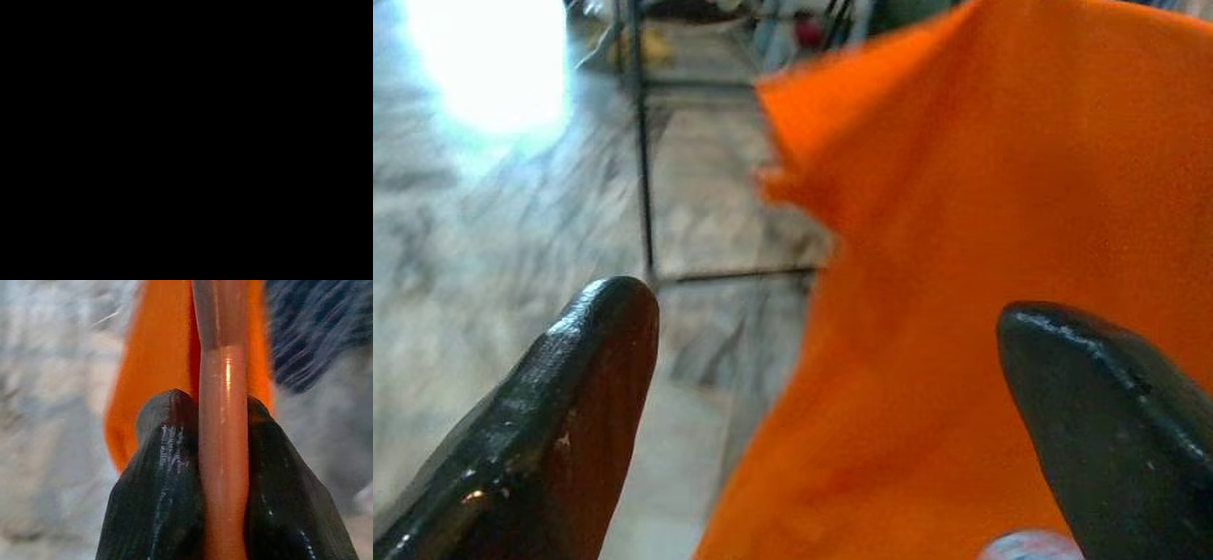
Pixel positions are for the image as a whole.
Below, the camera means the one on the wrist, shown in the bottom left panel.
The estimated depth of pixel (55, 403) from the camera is 33.3 inches.
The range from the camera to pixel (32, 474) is 31.0 inches.
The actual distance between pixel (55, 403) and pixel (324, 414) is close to 23.1 inches.
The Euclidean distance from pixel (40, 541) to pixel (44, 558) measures 1.3 inches.
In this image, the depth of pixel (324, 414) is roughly 32.1 inches.
